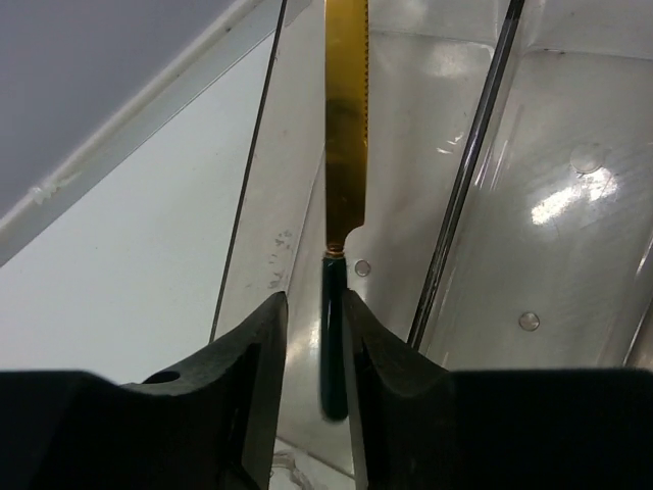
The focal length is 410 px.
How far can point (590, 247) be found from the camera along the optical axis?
0.167 metres

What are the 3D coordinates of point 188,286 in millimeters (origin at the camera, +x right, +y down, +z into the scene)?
(-85, 23, 244)

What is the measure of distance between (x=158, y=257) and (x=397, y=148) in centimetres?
16.1

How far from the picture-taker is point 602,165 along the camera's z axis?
0.538 feet

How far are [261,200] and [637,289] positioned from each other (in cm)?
17.8

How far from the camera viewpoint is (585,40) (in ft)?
0.522

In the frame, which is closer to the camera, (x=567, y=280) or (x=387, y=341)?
(x=387, y=341)

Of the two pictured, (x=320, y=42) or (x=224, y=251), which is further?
(x=224, y=251)

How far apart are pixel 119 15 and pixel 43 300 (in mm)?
207

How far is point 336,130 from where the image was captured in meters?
0.134

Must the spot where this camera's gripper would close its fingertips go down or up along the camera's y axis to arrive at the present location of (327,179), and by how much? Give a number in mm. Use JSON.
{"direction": "up", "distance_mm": 43}

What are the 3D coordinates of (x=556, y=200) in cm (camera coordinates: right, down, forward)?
(9.7, -2.0, 17.0)

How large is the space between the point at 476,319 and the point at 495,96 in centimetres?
10.0

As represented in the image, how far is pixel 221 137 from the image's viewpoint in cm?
23.3

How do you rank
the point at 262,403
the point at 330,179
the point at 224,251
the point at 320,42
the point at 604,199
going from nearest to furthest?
1. the point at 262,403
2. the point at 330,179
3. the point at 604,199
4. the point at 320,42
5. the point at 224,251

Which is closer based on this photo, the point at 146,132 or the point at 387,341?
the point at 387,341

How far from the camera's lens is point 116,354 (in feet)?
0.878

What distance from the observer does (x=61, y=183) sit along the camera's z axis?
0.971 feet

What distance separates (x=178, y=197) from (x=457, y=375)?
0.785 feet

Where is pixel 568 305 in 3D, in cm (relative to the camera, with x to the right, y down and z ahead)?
(10.2, 2.4, 17.0)

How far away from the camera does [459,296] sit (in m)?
0.186

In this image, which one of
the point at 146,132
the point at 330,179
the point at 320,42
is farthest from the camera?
the point at 146,132

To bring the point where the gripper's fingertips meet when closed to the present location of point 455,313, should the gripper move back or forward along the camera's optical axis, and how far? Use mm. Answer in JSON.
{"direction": "forward", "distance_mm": 38}

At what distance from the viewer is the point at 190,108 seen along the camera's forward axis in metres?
0.242

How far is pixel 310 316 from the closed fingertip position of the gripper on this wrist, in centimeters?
6.5

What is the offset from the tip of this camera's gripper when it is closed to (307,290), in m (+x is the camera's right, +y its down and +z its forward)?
(-0.006, 0.003, 0.063)

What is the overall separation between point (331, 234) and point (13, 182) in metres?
0.293
